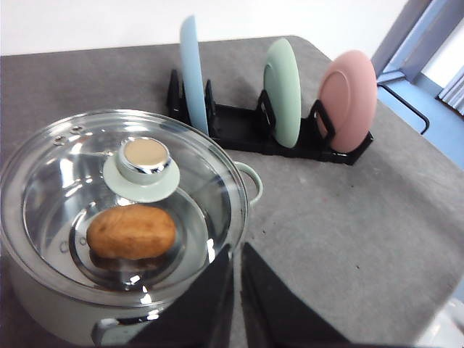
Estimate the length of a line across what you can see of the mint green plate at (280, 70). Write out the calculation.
True size ≈ 19.5 cm
Opposite edges: (276, 40), (289, 147)
Size in pixels = sqrt((289 - 276)^2 + (147 - 40)^2) = 108 px
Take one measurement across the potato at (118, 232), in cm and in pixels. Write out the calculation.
True size ≈ 9.3 cm
Opposite edges: (87, 232), (175, 232)
Size in pixels = 175 - 87 = 88 px
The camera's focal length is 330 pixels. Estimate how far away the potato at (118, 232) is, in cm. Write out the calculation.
Distance from the camera = focal length * true size / size in pixels = 330 * 9.3 / 88 = 34.9 cm
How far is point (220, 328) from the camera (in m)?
0.088
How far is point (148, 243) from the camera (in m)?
0.362
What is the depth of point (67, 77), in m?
0.632
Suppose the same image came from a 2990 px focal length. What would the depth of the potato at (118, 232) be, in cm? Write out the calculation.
Distance from the camera = focal length * true size / size in pixels = 2990 * 9.3 / 88 = 316.0 cm
